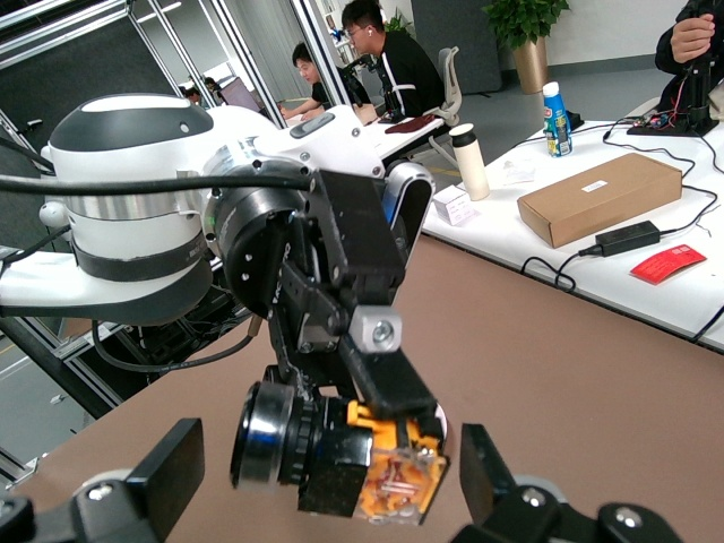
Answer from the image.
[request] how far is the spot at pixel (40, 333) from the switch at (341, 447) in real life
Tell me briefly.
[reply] The distance from the switch at (341, 447) to the spot at pixel (40, 333) is 1694 millimeters.
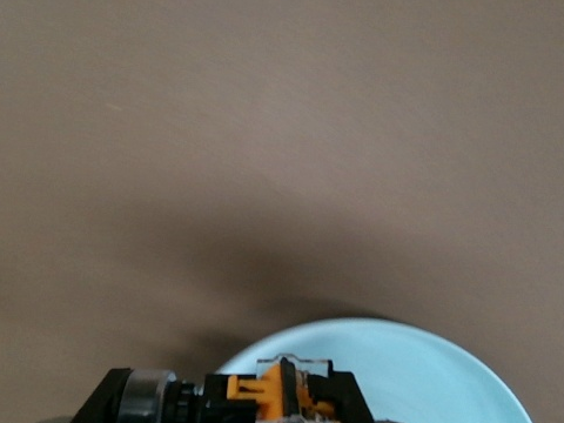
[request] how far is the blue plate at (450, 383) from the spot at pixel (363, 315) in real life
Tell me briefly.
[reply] The distance from the spot at pixel (363, 315) to the blue plate at (450, 383) is 55 millimeters.
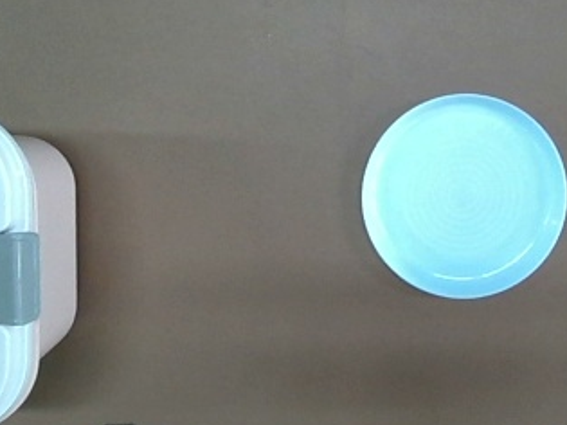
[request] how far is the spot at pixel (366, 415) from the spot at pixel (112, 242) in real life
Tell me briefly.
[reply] The distance from the spot at pixel (112, 242) to the spot at pixel (366, 415) is 288 millimeters.
